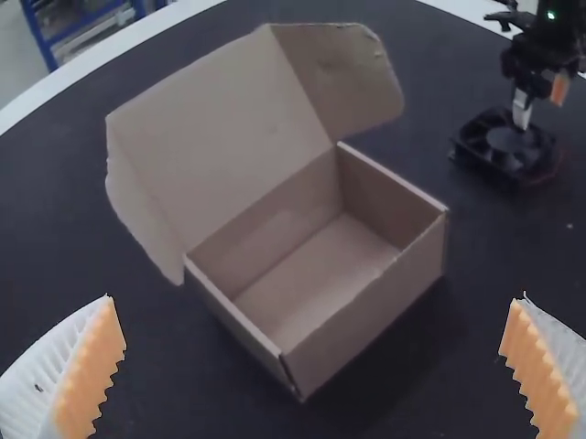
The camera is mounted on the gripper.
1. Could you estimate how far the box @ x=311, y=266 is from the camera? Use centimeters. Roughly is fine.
Looks like 47 cm.
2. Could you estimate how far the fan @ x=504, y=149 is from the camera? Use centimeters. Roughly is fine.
Looks like 51 cm.
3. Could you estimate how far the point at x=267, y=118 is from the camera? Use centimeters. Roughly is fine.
Looks like 41 cm.
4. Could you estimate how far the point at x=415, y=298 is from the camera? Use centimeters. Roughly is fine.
Looks like 43 cm.
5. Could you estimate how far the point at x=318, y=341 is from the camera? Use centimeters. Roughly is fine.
Looks like 34 cm.
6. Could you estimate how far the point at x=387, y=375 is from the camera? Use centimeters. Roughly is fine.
Looks like 39 cm.
